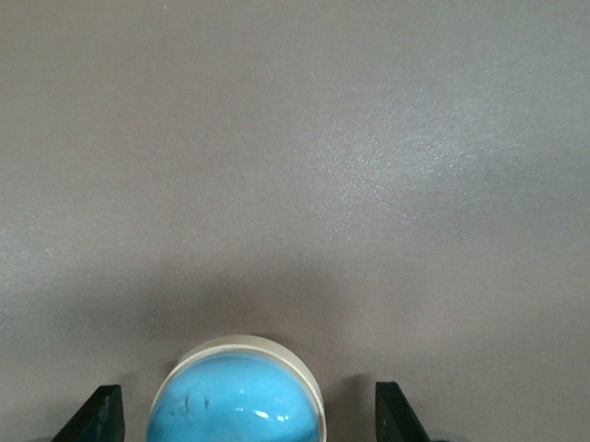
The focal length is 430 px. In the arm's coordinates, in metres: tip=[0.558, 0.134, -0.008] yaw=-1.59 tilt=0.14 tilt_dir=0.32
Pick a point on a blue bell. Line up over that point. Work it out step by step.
Blue bell: at (236, 433)
Going straight down, the gripper lands at: (249, 391)
Error right in the image ≈ 0.000 m
Error up in the image ≈ 0.000 m
Image right, in the arm's axes = (cos(yaw), sin(yaw)) = (cos(-1.59), sin(-1.59)) = (-0.019, -1.000)
Image up, in the arm's axes = (-sin(yaw), cos(yaw)) = (1.000, -0.019)
Move = error right × image right + error up × image up = 0.000 × (-0.019, -1.000) + 0.000 × (1.000, -0.019) = (0.000, 0.000) m
Target = tip + move = (0.558, 0.134) + (0.000, 0.000) = (0.558, 0.134) m
Length of the move = √(0.000² + 0.000²) = 0.000 m
Lined up to begin with (within 0.02 m)? 0.000 < 0.02, so yes
